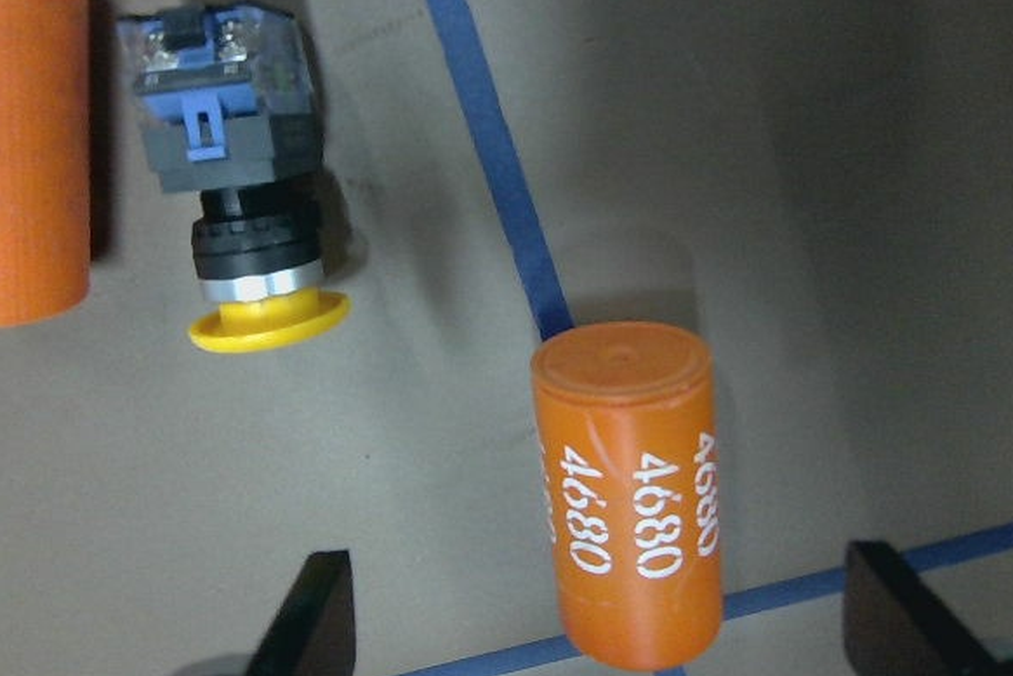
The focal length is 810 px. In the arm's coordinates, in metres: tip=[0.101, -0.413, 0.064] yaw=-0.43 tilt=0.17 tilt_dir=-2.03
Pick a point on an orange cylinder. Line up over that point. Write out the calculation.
Orange cylinder: pixel (622, 393)
Going straight down, the gripper lands at: (583, 479)
Offset right in the picture ≈ 0.009 m
Offset up in the picture ≈ 0.021 m
Picture right, in the arm's axes = (cos(yaw), sin(yaw)) = (cos(-0.43), sin(-0.43)) = (0.909, -0.417)
Picture up, in the arm's axes = (-sin(yaw), cos(yaw)) = (0.417, 0.909)
Move = offset right * picture right + offset up * picture up = 0.009 * (0.909, -0.417) + 0.021 * (0.417, 0.909) = (0.017, 0.015) m
Goal = tip + move = (0.101, -0.413) + (0.017, 0.015) = (0.118, -0.398) m
Length of the move = sqrt(0.017^2 + 0.015^2) = 0.023 m
Lined up to begin with (within 0.02 m)? 0.023 >= 0.02, so no
